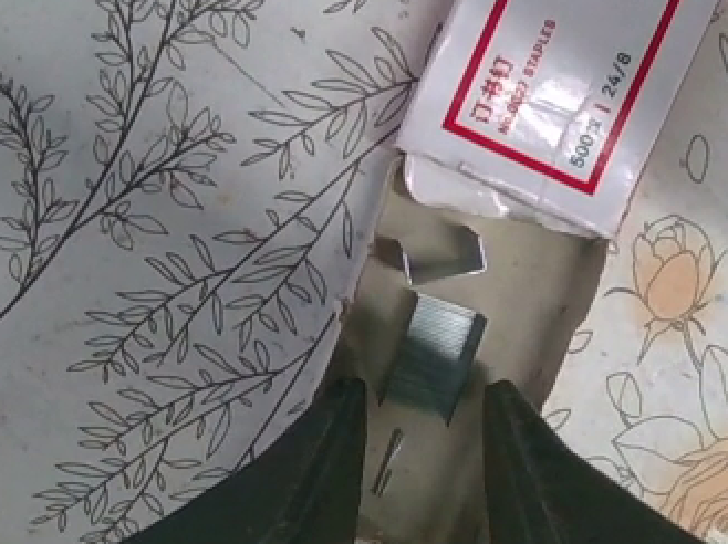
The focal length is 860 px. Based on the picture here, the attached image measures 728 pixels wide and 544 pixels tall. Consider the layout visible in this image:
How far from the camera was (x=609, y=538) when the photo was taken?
7.8cm

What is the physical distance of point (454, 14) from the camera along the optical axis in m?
0.13

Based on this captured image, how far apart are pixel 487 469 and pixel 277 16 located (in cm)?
7.9

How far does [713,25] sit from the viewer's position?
147mm

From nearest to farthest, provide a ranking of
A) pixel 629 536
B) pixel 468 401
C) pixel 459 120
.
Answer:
pixel 629 536, pixel 459 120, pixel 468 401

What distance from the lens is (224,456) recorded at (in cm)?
15.1

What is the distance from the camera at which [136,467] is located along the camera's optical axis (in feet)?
0.49

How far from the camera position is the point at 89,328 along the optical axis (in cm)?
14.6

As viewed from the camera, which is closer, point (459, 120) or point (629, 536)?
point (629, 536)

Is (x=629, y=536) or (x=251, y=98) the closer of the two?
(x=629, y=536)

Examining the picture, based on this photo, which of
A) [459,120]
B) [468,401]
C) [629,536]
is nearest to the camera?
[629,536]

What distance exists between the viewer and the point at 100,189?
0.14m

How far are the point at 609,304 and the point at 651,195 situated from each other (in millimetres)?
21

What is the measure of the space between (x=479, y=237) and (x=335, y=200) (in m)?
0.03

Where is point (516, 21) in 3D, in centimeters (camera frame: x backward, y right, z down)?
(-13.2, 2.4, -3.9)

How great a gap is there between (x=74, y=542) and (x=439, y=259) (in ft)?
0.26

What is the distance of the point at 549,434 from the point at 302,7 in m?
0.08

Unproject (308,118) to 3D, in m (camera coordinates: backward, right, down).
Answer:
(-0.144, -0.009, -0.025)

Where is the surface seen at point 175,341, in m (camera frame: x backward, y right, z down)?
(-0.148, -0.031, 0.012)

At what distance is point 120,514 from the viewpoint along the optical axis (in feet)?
0.50

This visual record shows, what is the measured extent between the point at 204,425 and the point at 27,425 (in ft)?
0.09

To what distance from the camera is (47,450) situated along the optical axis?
14.8 cm
